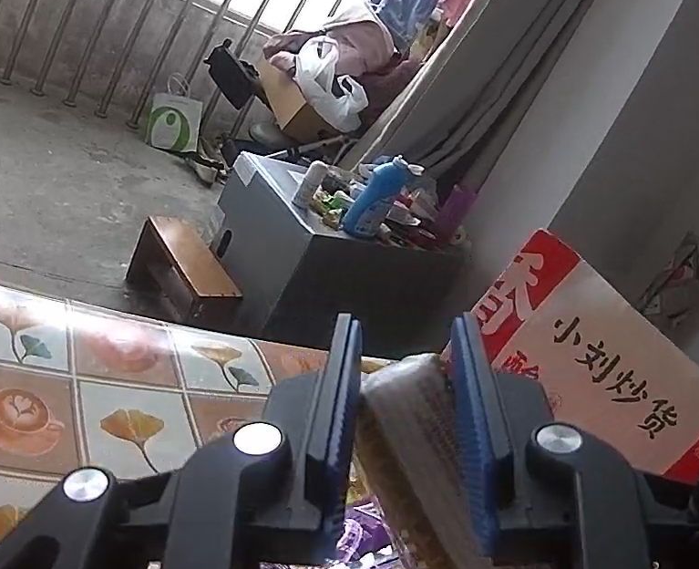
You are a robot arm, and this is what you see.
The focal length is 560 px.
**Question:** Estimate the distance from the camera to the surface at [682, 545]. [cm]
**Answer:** roughly 6.3 cm

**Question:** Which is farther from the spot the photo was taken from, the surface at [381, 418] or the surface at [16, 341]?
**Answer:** the surface at [16, 341]

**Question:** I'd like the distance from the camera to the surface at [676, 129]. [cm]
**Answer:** roughly 135.2 cm

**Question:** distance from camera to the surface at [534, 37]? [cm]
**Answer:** roughly 136.5 cm

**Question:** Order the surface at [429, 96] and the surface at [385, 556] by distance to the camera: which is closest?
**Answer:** the surface at [385, 556]

